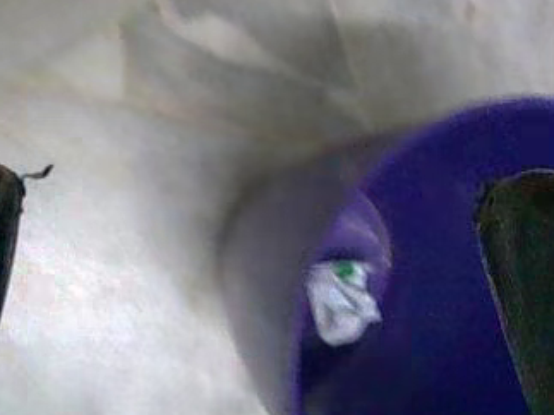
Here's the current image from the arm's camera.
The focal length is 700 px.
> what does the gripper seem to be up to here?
probably picking up or dropping trash at a bin
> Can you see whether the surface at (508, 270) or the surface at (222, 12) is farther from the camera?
the surface at (222, 12)
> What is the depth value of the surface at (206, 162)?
61 cm or so.
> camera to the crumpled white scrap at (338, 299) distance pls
Roughly 59 cm.
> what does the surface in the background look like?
It's a pale, whitish-grey surface with faint marble-like streaks.
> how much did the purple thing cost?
can't tell from a photo
